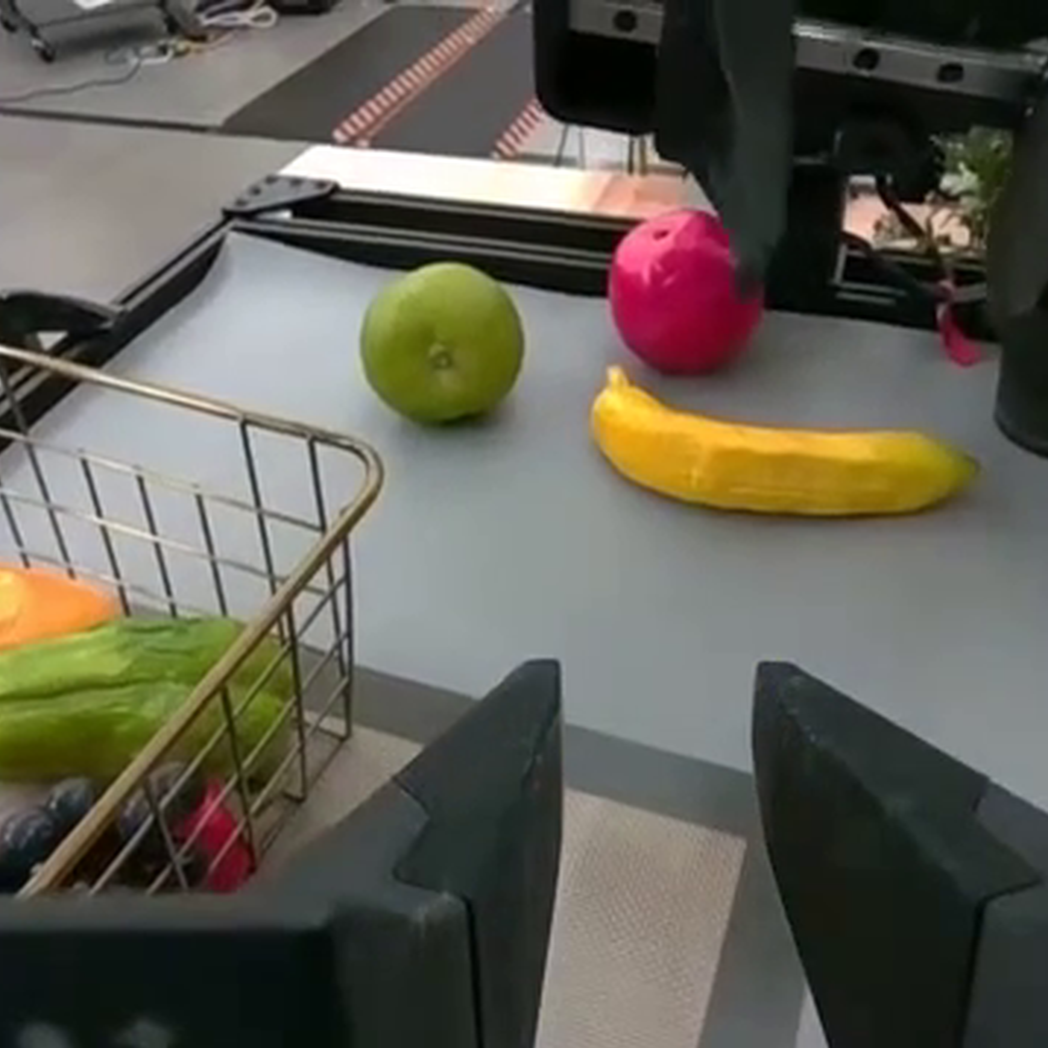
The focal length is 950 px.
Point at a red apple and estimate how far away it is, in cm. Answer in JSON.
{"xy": [683, 291], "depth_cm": 47.3}
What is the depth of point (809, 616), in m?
0.383
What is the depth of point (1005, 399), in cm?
45.6
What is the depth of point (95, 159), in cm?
283.4
